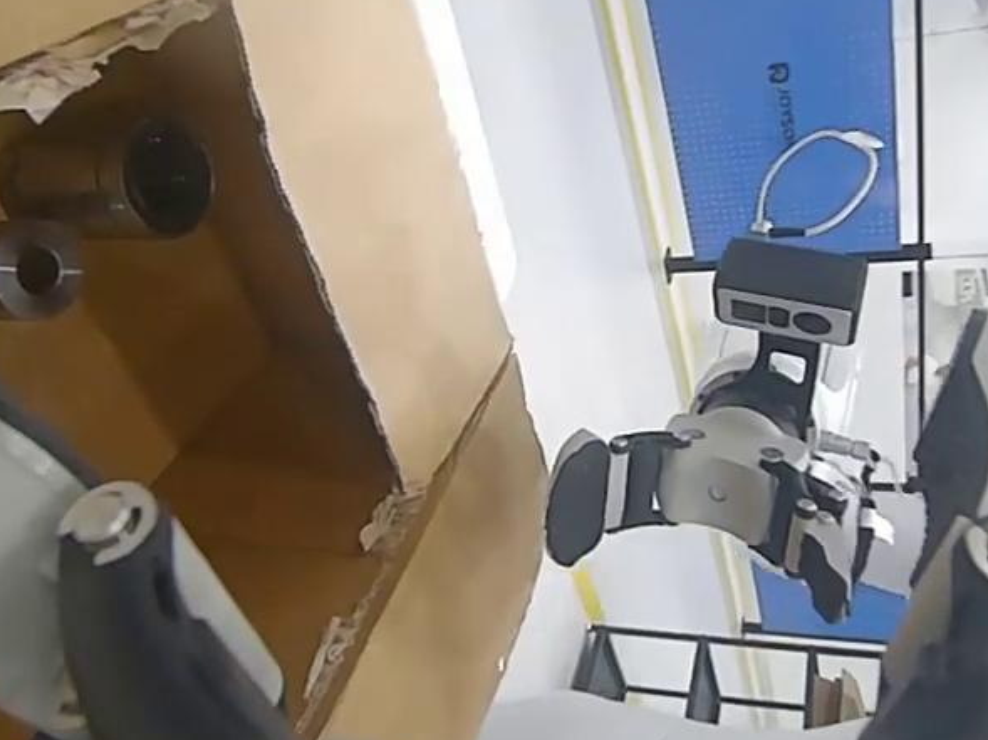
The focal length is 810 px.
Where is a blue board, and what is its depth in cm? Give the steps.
Location: (772, 39)
Edges: (663, 89), (892, 77)
Apparent size = sqrt((892 - 663)**2 + (89 - 77)**2) = 229 px
True size ~ 86.4 cm
Distance from the camera = focal length * true size / apparent size = 810 * 86.4 / 229 = 305.6 cm
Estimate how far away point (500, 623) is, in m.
0.416
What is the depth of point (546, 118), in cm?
257.4
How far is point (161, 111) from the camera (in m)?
0.331
